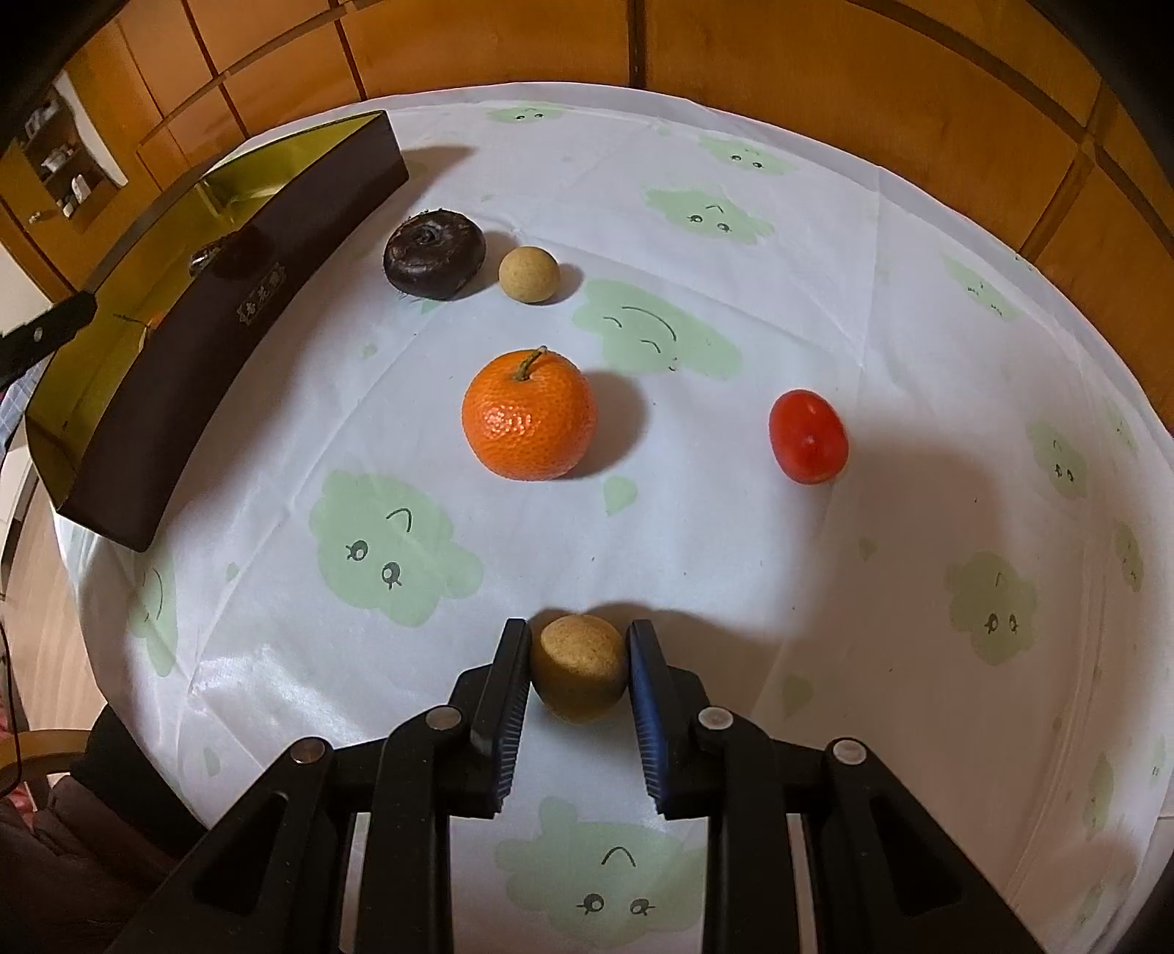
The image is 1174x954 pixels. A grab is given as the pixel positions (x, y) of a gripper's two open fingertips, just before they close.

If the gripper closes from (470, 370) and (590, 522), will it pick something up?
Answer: Yes

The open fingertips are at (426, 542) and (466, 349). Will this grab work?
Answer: No

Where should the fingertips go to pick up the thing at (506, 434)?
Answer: [[440, 458], [627, 410]]

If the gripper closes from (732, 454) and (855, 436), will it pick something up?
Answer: Yes

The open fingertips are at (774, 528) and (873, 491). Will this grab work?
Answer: No

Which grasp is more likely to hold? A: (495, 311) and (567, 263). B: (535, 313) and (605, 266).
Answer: A

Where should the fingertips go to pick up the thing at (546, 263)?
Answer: [[477, 294], [585, 276]]

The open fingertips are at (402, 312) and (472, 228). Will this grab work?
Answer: Yes

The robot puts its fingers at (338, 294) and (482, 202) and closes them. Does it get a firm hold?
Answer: No

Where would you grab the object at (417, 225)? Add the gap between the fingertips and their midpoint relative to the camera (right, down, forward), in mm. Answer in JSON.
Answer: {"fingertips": [[368, 294], [508, 240]], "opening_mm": 68, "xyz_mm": [-63, -110, 173]}

